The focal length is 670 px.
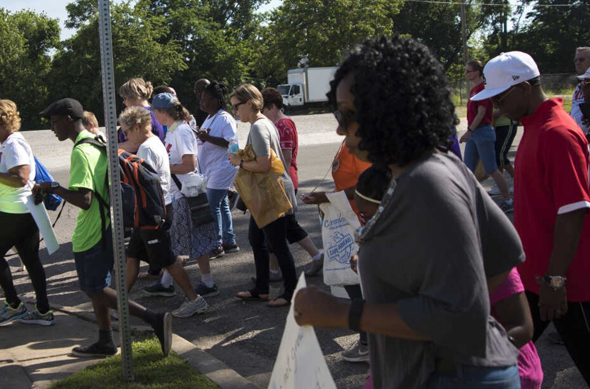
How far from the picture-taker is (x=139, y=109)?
535cm

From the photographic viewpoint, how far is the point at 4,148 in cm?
493

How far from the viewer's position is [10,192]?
5.06 metres

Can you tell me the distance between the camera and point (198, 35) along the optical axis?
181ft

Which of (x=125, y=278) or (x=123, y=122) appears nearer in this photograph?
(x=125, y=278)

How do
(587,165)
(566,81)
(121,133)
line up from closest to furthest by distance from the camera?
(587,165), (121,133), (566,81)

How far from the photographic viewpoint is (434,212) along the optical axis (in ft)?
5.23

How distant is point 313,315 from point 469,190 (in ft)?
1.64

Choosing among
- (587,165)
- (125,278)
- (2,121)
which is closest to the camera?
(587,165)

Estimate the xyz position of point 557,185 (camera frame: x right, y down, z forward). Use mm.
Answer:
(1075, -42, 2933)

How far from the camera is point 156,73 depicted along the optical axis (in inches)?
1883

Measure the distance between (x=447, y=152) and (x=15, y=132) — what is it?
14.2 ft

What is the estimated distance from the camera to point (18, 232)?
5.12 metres

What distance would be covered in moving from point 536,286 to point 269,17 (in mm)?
60178

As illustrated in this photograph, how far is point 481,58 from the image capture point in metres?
68.4

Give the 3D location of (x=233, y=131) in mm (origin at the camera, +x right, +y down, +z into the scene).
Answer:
(-619, -629, 6690)

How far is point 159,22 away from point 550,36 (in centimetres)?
3657

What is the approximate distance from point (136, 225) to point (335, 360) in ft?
5.80

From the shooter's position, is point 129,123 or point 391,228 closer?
point 391,228

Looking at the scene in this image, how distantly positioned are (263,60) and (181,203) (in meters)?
42.1

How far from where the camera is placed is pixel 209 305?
5931 mm

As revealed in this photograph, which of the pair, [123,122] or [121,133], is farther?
[121,133]

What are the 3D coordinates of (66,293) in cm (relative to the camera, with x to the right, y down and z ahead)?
(-224, 98, 644)
